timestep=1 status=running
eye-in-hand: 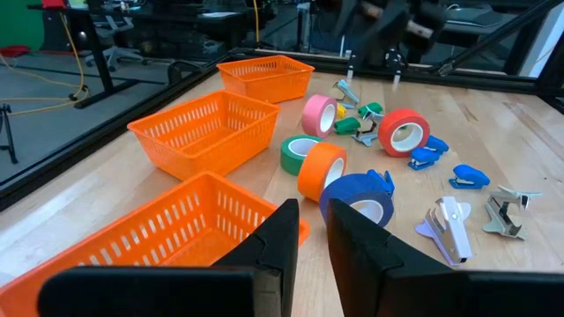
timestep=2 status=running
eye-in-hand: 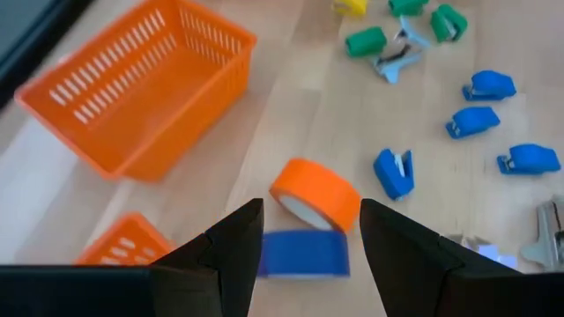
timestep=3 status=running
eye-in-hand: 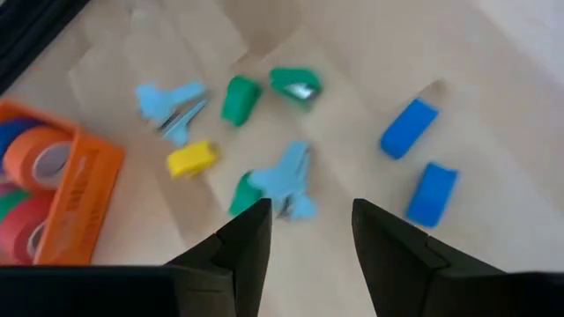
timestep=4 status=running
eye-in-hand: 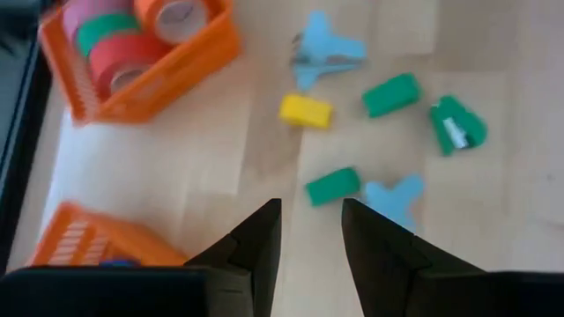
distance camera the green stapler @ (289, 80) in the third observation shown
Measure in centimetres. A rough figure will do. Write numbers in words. twenty-one centimetres
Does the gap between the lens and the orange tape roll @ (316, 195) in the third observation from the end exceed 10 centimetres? yep
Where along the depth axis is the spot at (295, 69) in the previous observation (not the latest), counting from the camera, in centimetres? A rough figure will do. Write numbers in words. twenty-one centimetres
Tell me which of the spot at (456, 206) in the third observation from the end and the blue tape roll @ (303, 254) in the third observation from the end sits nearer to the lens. the blue tape roll @ (303, 254) in the third observation from the end
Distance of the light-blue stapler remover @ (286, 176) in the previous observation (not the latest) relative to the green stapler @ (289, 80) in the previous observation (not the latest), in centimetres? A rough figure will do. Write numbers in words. eight centimetres
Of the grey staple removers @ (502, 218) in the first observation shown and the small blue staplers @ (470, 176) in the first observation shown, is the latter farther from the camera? yep
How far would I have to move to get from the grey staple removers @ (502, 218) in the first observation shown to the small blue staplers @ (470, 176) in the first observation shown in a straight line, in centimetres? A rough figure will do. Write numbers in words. six centimetres
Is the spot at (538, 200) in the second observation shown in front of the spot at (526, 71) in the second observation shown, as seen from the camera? yep
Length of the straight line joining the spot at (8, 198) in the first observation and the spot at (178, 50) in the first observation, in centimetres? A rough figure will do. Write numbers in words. three hundred sixty-six centimetres
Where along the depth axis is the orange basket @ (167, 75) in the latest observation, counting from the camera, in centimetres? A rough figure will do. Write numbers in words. twenty-two centimetres
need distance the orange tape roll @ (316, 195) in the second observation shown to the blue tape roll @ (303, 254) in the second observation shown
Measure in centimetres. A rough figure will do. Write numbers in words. four centimetres
